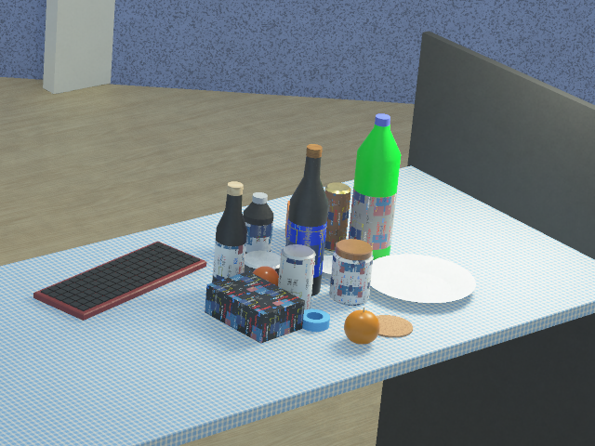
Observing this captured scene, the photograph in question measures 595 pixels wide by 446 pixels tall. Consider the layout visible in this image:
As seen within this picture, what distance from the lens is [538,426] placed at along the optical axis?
494.2cm

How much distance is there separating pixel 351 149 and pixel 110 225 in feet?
3.432

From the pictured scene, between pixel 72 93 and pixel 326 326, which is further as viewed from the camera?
pixel 72 93

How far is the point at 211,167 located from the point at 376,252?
258.0cm

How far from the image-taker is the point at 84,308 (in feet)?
13.978

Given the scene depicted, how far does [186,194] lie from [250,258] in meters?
2.420

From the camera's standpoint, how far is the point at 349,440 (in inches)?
219.28

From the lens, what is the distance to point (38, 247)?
6.446 meters

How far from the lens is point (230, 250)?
4339 mm

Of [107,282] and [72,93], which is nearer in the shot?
[107,282]

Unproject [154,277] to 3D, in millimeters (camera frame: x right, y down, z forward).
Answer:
(-278, 106, 4411)

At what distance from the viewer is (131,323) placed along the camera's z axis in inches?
167.51

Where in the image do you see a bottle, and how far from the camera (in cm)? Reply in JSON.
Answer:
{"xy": [310, 213], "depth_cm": 435.3}

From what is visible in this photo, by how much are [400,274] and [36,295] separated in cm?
74.3

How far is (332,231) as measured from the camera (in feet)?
15.136

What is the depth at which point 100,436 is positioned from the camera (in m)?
3.855

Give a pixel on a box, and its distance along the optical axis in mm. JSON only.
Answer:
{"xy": [255, 307], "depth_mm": 4228}

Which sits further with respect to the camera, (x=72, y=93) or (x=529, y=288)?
(x=72, y=93)

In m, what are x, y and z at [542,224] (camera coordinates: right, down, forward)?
(0.520, 0.003, 4.808)
